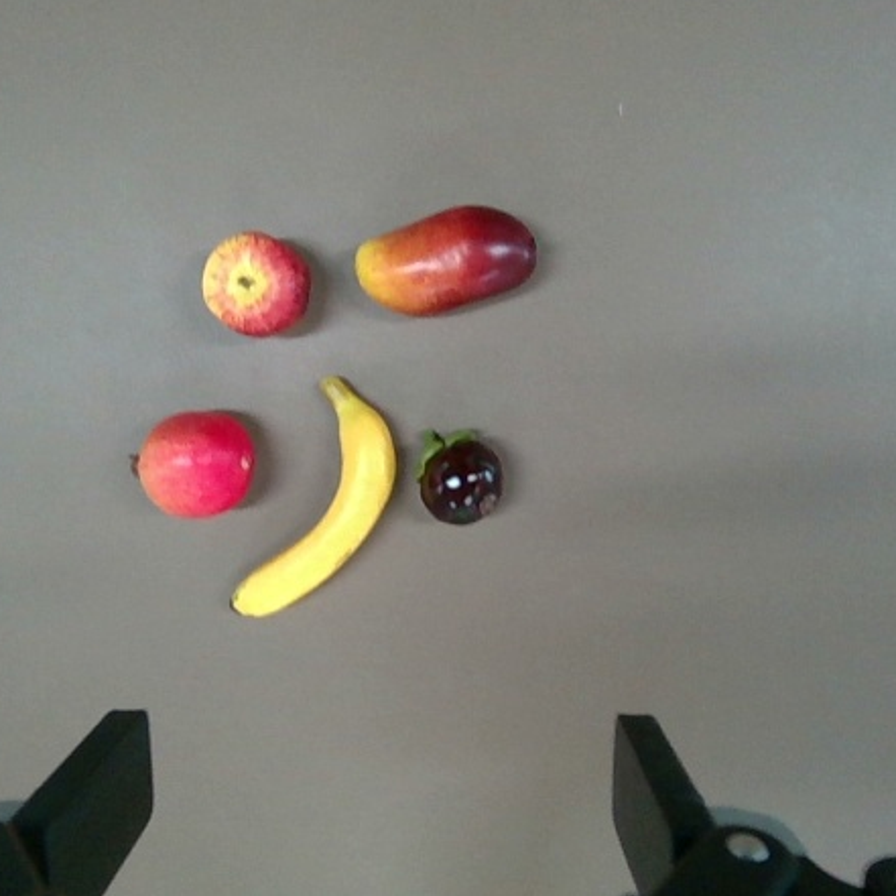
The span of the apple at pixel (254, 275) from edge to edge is 6.8 centimetres.
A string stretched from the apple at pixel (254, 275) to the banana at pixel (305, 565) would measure 20.7 centimetres.
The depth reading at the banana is 57.1 centimetres.
